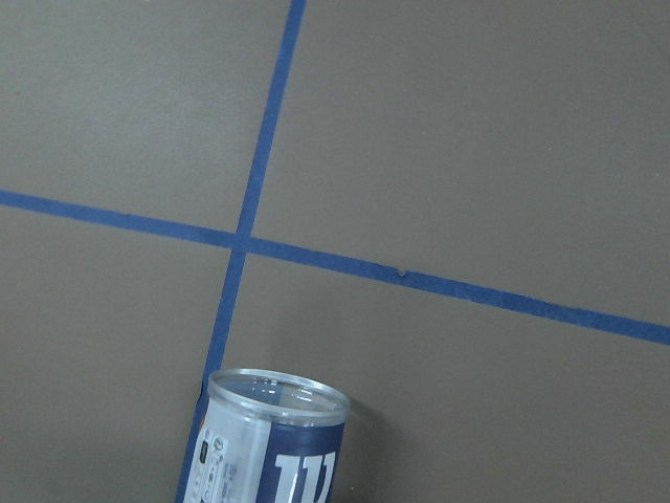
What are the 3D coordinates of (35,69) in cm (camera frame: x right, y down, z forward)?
(-21.3, -13.0, 34.3)

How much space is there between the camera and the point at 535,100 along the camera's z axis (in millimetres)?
294

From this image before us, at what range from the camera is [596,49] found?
292 mm

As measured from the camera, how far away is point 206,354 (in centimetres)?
30.7

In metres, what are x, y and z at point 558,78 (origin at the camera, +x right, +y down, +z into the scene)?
(0.135, -0.106, 0.293)

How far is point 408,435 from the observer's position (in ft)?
0.936

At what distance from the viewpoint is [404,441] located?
285mm

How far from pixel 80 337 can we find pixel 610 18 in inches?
15.34

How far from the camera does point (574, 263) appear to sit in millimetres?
281

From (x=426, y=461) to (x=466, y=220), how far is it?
14.3 centimetres

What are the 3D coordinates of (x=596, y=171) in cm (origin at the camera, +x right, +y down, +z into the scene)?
(15.3, -4.8, 28.5)

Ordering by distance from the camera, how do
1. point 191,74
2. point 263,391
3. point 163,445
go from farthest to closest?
point 191,74, point 163,445, point 263,391

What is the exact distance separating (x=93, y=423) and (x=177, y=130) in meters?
0.199

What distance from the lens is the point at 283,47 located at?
320mm

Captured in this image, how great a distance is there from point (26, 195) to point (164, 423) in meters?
0.183

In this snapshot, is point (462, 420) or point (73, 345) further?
point (73, 345)

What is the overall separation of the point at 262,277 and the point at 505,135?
0.172m

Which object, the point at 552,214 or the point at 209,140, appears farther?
the point at 209,140

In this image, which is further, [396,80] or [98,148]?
[98,148]

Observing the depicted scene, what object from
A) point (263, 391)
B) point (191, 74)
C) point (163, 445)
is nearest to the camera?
point (263, 391)

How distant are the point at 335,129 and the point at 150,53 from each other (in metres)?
0.141

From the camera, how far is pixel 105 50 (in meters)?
0.337

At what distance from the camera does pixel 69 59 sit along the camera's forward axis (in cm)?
34.0
